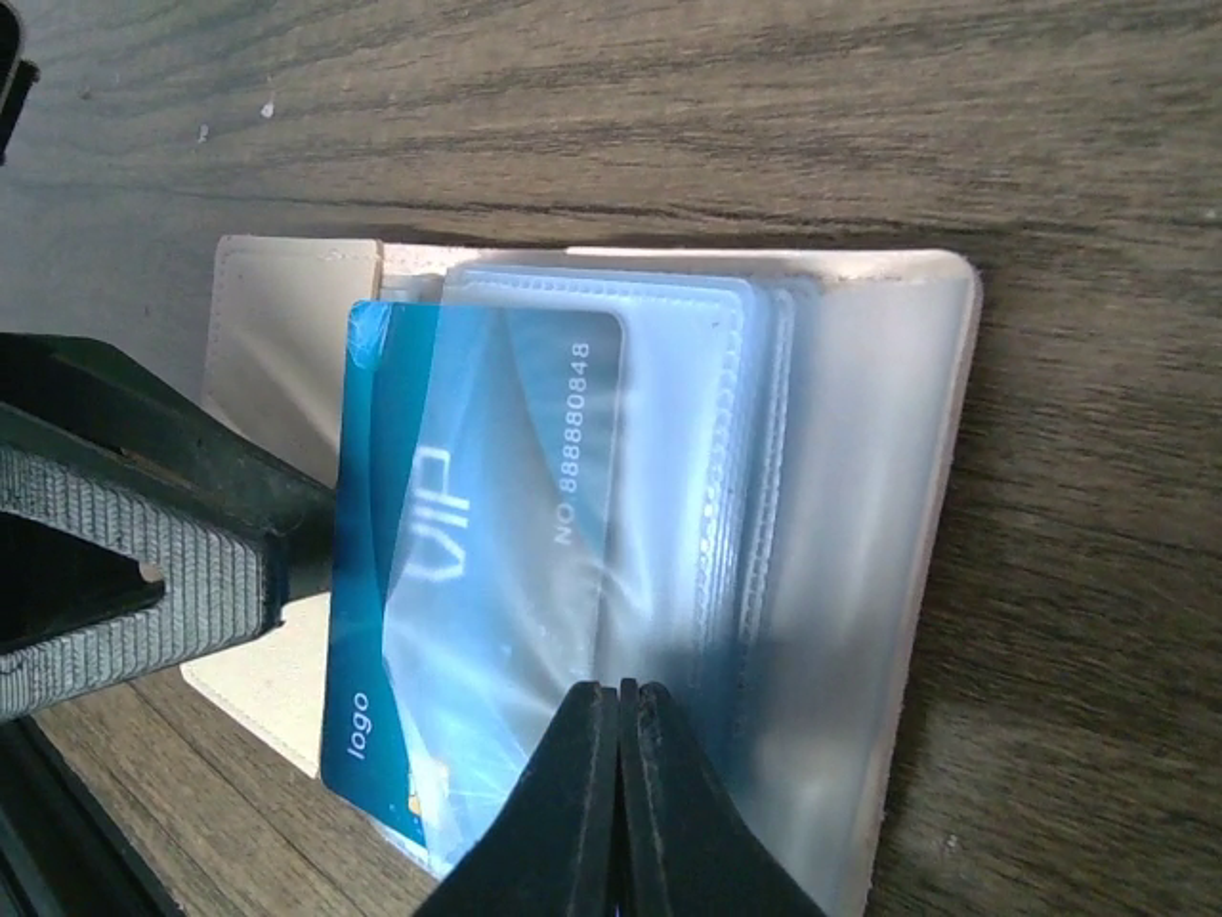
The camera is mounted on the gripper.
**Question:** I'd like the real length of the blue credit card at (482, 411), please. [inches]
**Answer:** 3 in

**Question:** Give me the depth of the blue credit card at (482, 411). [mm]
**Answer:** 108 mm

